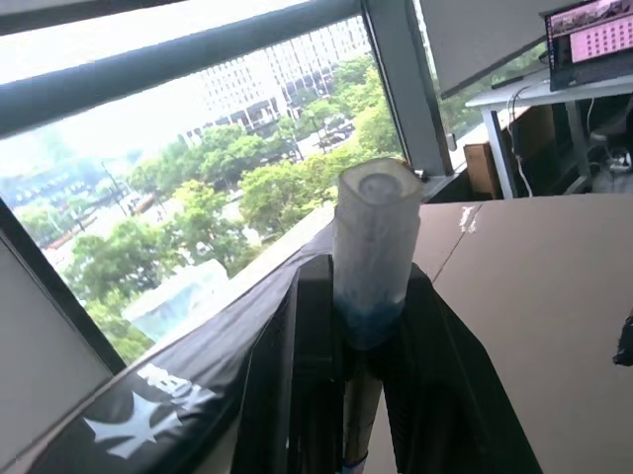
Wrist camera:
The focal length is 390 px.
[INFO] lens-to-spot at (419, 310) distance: 7.0 cm
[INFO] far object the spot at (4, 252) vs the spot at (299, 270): The spot at (4, 252)
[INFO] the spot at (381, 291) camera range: 6.5 cm
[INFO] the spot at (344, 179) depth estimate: 6.4 cm
